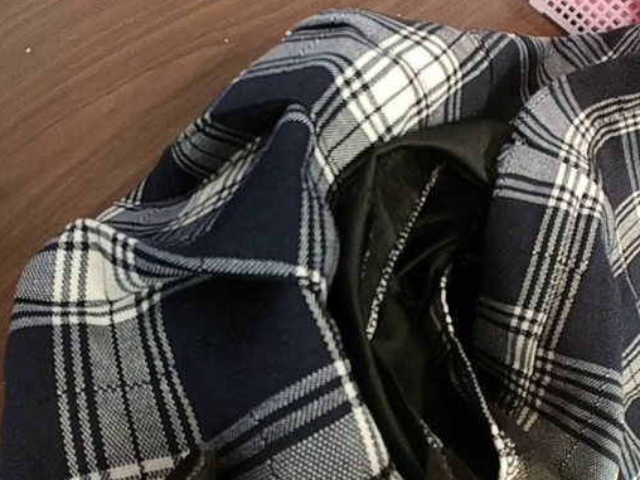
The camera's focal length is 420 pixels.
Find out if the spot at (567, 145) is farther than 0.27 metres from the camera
nope

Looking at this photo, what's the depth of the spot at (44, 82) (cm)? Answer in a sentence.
From where the picture was taken, the spot at (44, 82) is about 23.9 centimetres away.

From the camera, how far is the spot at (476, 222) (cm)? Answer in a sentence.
The range from the camera to the spot at (476, 222) is 17.3 centimetres.

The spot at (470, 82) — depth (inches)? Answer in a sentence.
The camera sees the spot at (470, 82) at a depth of 6.7 inches.

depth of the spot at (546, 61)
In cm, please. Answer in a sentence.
Looking through the camera, the spot at (546, 61) is about 20.7 centimetres away.

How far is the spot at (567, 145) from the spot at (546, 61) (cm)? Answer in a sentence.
The spot at (567, 145) and the spot at (546, 61) sit about 7.7 centimetres from each other.

